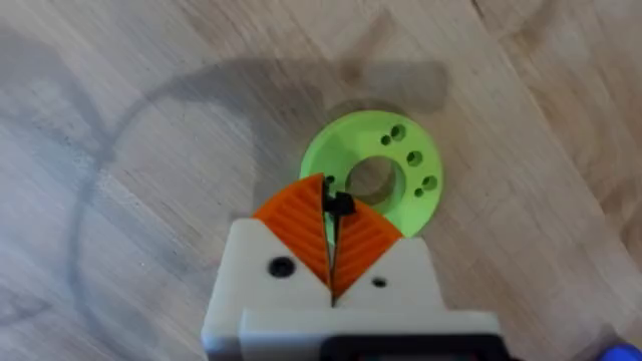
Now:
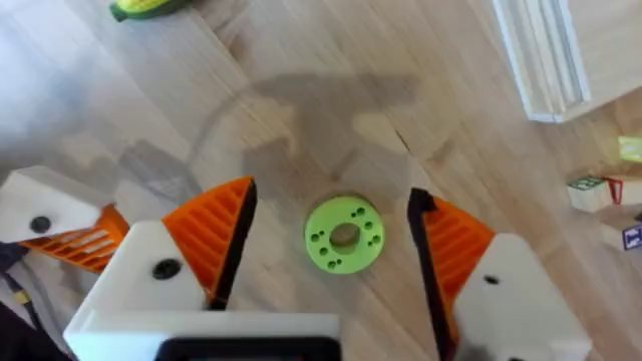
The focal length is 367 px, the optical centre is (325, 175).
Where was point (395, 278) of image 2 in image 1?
[457, 250]
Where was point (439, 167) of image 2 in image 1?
[533, 50]
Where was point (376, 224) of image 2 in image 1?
[428, 154]
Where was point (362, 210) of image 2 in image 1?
[401, 130]
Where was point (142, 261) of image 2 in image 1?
moved
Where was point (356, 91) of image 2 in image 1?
out of view
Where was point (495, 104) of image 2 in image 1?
out of view
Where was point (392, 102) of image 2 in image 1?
out of view
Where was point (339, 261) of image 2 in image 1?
hidden
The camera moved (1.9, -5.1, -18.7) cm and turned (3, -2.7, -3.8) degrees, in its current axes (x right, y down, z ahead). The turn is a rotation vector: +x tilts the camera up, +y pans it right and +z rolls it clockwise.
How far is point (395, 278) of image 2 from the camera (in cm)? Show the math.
Same point in image 1: (457, 250)
Lens distortion: small
Corrected for the turn = (457, 250) rotated by (-3, 2.7, 3.8) degrees = (473, 281)
Shift in x = 473 - 395 = 78 px
Pixels from centre = 473 - 325 = 148 px
Depth = (focal length * move right - pixels from centre * move ahead) / shift = (367 * 1.9 - 148 * (-18.7)) / 78 = (697.3 - (-2767.6)) / 78 = 3464.9 / 78 = 44.4 cm
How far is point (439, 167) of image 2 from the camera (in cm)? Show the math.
Same point in image 1: (533, 50)
Lens distortion: small
Corrected for the turn = (533, 50) rotated by (-3, 2.7, 3.8) degrees = (560, 83)
Shift in x = 560 - 439 = 121 px
Pixels from centre = 560 - 325 = 235 px
Depth = (focal length * move right - pixels from centre * move ahead) / shift = (367 * 1.9 - 235 * (-18.7)) / 121 = (697.3 - (-4394.5)) / 121 = 5091.8 / 121 = 42.1 cm
